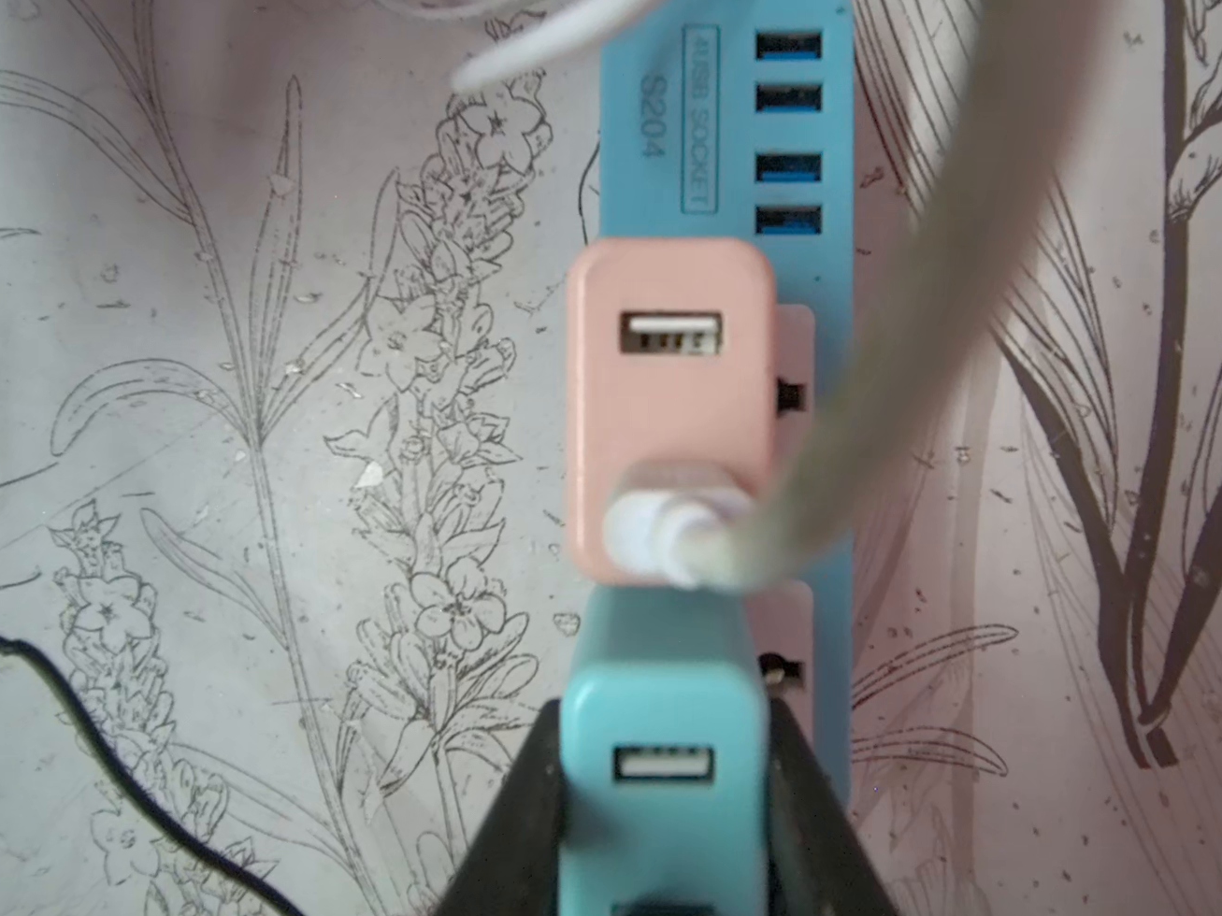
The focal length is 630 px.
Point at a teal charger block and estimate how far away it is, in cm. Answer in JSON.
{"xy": [662, 840], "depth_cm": 7.3}
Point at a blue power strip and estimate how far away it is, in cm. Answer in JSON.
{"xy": [730, 93], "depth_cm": 11.9}
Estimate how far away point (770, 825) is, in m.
0.078
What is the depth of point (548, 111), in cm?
15.2
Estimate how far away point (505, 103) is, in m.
0.152
